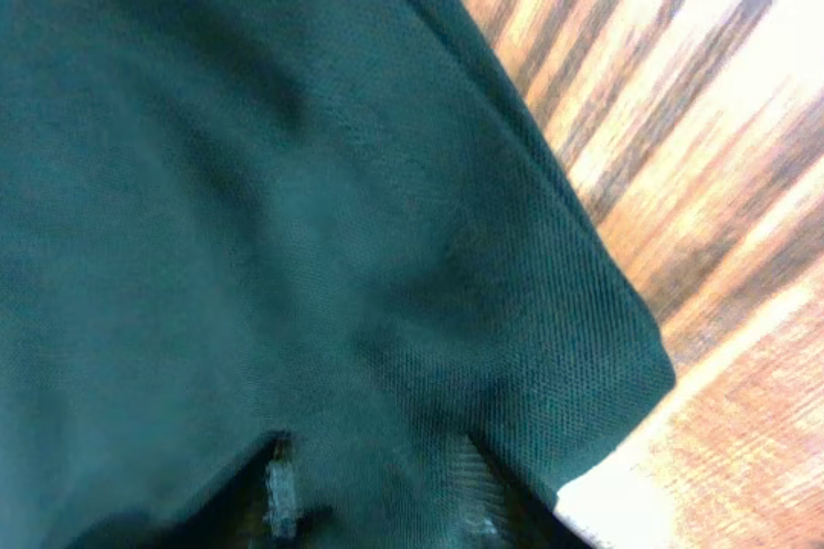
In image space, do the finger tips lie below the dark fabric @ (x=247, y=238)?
Yes.
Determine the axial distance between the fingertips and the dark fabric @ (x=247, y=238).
2.4 cm ahead.
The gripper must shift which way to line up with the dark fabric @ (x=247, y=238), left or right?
Left, that's it.
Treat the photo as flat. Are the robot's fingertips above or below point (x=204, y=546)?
The robot's fingertips appear above point (x=204, y=546) in the photo.
